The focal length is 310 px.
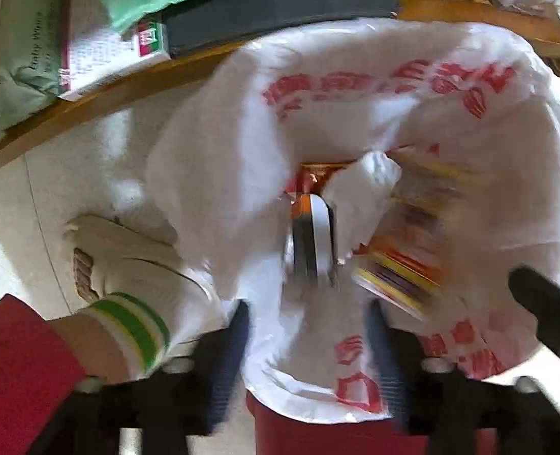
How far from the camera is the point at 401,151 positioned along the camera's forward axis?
1.044 feet

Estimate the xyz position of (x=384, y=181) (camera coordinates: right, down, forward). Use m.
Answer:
(0.102, -0.046, 0.293)

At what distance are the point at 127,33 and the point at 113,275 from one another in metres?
0.235

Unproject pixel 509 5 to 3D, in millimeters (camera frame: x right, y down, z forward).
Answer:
(174, -177, 146)

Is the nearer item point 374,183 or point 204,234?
point 204,234

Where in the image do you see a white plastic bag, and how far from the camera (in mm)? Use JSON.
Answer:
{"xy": [361, 99], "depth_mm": 216}

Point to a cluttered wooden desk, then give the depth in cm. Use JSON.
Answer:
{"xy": [462, 16], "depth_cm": 15.9}

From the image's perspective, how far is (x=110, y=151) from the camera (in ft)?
1.165

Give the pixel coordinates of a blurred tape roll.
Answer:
(310, 243)

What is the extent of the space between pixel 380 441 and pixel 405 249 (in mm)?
192

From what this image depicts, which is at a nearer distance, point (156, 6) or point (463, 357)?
point (156, 6)

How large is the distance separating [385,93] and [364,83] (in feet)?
0.110

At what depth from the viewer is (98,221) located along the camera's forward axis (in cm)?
35.4

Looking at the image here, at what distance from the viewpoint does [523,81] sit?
0.441 feet

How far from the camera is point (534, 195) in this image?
15.6 centimetres

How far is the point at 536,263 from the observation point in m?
0.160

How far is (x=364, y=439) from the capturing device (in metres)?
0.225

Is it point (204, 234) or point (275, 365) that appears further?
point (275, 365)

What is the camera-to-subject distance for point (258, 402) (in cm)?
31.4

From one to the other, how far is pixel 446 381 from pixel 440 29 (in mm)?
155
